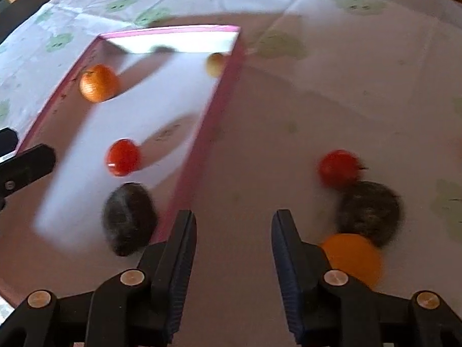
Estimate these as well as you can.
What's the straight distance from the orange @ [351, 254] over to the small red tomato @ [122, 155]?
Looks like 176 mm.
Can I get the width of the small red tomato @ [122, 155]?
Around 28 mm, I'd say.
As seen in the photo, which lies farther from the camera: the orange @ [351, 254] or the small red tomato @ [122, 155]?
I think the small red tomato.
